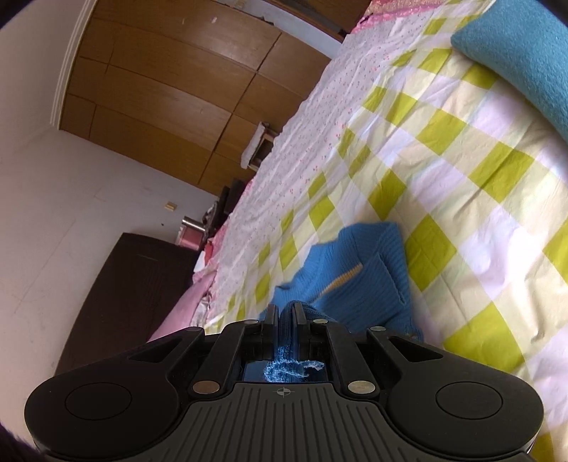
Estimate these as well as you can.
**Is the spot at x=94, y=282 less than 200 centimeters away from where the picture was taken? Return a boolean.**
true

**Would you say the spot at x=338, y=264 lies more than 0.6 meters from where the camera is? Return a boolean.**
false

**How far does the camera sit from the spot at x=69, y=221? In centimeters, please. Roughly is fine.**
142 centimeters

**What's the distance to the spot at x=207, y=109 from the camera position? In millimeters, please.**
1980 millimeters

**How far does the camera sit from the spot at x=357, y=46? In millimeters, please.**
669 millimeters

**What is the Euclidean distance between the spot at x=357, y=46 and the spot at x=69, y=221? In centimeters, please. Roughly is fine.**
198 centimeters

